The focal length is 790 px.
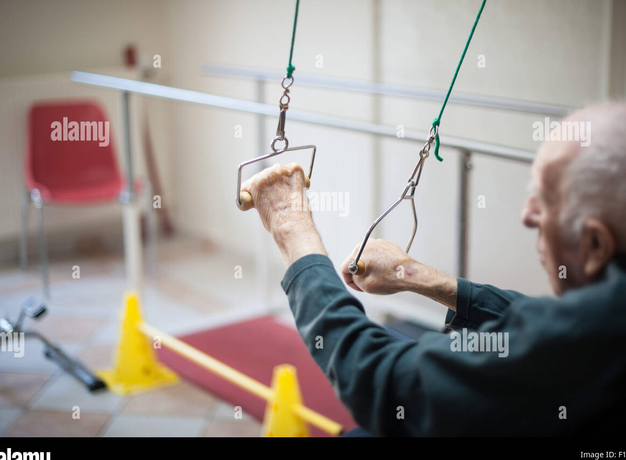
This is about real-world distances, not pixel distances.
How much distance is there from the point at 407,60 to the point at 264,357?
130 centimetres

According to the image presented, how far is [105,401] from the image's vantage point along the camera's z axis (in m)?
2.74

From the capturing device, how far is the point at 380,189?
135 inches

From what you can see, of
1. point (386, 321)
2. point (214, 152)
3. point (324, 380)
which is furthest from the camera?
point (214, 152)

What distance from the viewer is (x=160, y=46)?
15.4 feet

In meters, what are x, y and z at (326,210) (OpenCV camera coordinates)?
(0.06, -0.09, 3.41)

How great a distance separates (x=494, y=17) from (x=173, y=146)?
2731 millimetres

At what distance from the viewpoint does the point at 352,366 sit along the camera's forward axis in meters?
0.98

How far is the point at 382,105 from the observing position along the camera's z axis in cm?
335

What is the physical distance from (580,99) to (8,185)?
3.00 meters

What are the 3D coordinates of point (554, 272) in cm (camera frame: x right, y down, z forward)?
(29, 5, 95)

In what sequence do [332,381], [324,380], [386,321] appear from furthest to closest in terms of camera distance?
1. [386,321]
2. [324,380]
3. [332,381]

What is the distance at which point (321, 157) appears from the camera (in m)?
3.58

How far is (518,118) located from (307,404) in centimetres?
123

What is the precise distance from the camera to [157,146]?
15.6ft

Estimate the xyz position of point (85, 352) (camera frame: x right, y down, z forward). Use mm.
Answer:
(-910, 492, 3164)

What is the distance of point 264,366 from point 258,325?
39cm

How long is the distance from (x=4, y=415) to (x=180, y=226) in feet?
7.98

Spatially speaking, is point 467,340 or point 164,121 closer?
point 467,340

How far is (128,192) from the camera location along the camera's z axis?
290 centimetres

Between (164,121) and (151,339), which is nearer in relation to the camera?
(151,339)

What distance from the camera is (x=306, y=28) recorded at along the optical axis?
12.0 ft

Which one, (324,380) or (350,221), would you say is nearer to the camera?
(324,380)
